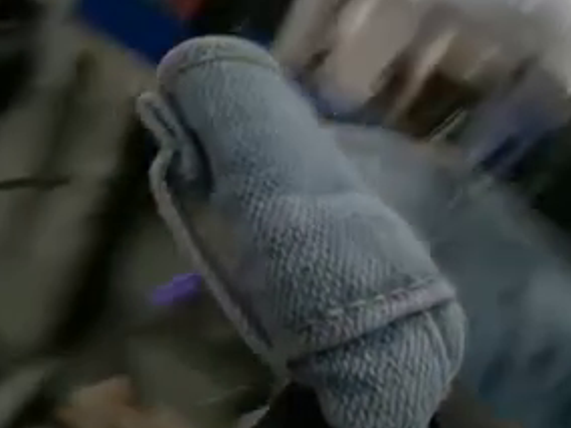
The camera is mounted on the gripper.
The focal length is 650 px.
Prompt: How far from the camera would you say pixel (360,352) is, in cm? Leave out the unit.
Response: 7.4

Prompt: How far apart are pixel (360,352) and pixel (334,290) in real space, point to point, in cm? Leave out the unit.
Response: 0.8

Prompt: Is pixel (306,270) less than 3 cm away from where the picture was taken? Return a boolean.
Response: False

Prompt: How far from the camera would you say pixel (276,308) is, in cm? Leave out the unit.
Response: 7.8

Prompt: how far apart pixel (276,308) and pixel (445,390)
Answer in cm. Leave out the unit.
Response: 2.4

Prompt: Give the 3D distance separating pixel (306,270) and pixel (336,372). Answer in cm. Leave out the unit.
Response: 1.3

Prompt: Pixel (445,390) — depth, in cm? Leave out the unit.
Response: 7.9

